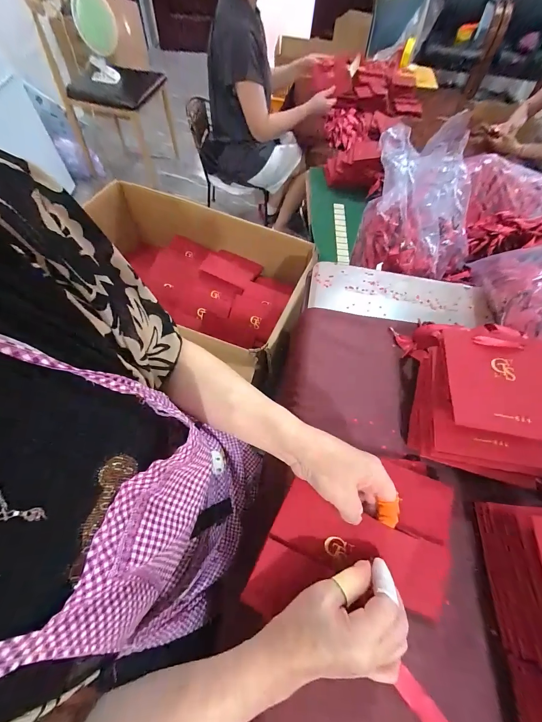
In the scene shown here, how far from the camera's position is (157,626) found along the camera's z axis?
37.2cm

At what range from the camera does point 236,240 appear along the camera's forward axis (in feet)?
2.900

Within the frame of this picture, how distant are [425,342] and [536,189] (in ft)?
3.342

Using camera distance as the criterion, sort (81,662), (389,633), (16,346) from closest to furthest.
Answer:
1. (16,346)
2. (81,662)
3. (389,633)

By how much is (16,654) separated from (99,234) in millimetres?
271

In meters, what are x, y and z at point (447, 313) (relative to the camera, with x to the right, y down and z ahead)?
(0.317, -0.081, 0.528)

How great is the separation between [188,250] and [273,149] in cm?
84.9

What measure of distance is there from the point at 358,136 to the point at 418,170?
88.8 centimetres

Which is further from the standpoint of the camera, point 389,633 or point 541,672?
point 541,672

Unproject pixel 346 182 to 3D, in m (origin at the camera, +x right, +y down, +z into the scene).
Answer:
(0.289, -0.667, 1.161)

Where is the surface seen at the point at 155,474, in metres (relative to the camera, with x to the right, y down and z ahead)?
(-0.095, 0.094, 0.234)

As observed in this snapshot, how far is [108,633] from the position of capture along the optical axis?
20.5 cm

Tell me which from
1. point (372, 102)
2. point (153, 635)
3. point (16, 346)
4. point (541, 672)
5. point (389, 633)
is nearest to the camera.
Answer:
point (16, 346)

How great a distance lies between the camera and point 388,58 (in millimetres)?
2044

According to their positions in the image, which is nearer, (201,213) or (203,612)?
(203,612)

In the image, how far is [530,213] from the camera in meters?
1.002

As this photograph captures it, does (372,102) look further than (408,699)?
Yes

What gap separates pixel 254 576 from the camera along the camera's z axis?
11.32 inches

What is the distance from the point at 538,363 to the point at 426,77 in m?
2.246

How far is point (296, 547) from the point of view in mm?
294

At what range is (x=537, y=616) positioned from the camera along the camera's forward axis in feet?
0.889

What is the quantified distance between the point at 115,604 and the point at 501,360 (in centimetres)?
47.8

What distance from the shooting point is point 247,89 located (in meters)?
1.303
